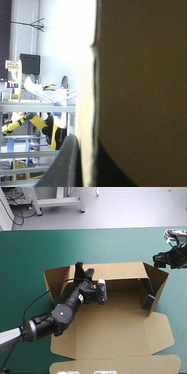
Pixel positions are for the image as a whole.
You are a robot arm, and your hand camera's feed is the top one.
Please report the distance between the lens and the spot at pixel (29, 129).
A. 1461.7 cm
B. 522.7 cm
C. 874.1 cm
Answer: B.
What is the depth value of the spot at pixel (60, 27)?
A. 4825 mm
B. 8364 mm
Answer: A.
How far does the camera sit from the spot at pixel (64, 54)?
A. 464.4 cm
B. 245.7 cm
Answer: A.
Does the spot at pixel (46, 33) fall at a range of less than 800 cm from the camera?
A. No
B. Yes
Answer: B.
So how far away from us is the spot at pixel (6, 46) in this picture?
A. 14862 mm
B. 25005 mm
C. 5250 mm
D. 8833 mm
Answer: C.
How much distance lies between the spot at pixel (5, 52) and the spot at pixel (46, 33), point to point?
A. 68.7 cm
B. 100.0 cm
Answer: B.
